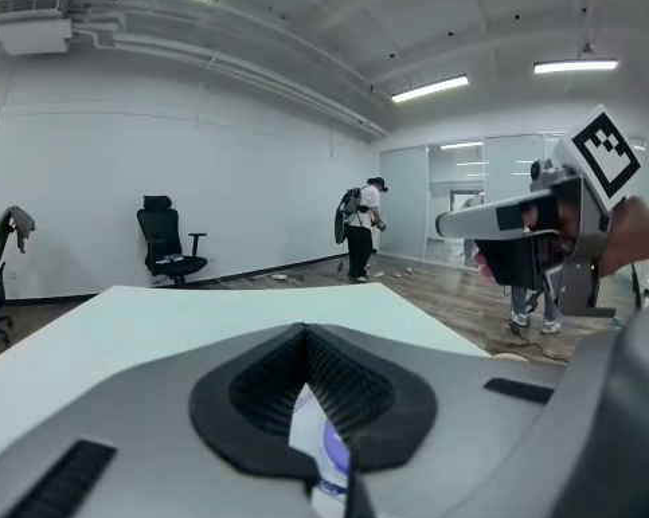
Based on this photo, what's the distance between the surface at [223, 77] and the surface at [362, 220]? Use metres.
=> 2.70
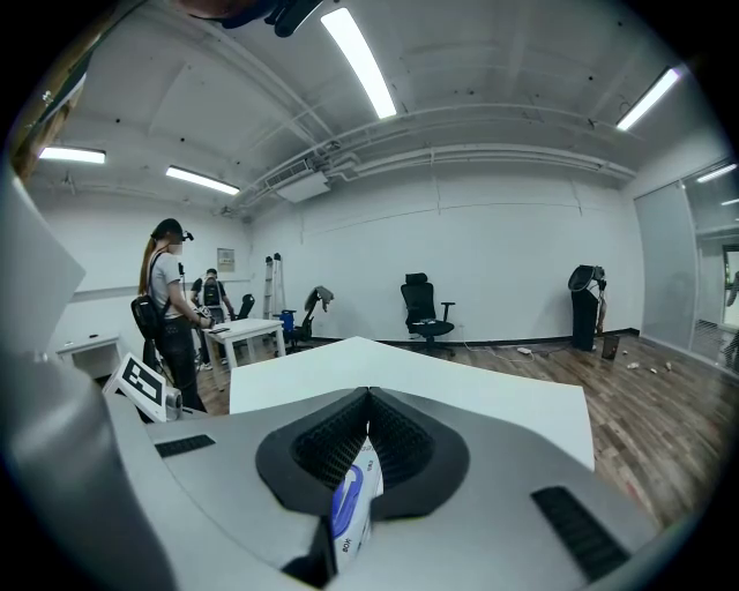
Based on this photo, what's the distance between the surface at [417, 184] and the surface at [311, 284]? Use metres.
=> 2.48
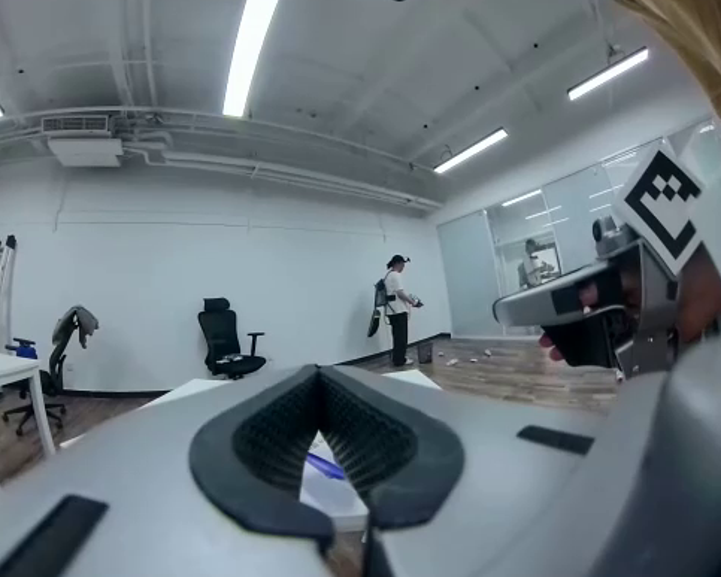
Based on this photo, what's the distance between the surface at [245, 196] and the surface at [466, 349]? Use metres.
=> 4.06
